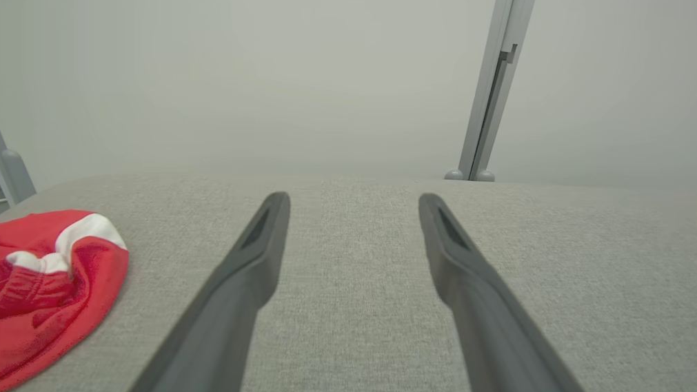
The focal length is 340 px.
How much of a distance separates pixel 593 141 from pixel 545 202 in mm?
437

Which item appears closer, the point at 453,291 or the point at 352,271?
the point at 453,291

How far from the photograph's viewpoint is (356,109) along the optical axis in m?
0.66

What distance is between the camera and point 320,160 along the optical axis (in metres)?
0.72

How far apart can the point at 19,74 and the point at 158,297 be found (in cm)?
71.7

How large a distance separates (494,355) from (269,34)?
0.64 meters

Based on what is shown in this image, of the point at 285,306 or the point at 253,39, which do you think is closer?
the point at 285,306

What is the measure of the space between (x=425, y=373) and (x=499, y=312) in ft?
0.51

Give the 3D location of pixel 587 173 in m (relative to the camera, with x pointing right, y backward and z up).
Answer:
(0.531, -0.719, 0.050)

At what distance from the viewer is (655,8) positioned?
54.0 centimetres

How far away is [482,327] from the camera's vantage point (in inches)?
2.56

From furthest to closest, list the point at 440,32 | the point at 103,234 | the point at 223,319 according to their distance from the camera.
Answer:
the point at 440,32, the point at 103,234, the point at 223,319

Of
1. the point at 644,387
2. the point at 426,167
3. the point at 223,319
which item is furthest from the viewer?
the point at 426,167

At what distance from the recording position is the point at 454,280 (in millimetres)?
76

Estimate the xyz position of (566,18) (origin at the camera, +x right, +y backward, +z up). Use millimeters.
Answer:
(389, -562, 317)

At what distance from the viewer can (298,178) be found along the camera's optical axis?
1.370 ft

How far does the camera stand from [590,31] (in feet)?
1.87

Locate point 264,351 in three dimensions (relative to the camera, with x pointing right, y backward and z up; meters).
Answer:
(-0.051, -0.209, -0.094)

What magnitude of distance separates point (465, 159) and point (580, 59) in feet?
0.93

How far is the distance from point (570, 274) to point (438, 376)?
154mm

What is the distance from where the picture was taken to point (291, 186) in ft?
1.30

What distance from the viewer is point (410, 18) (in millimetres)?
573

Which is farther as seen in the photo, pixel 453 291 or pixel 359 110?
pixel 359 110
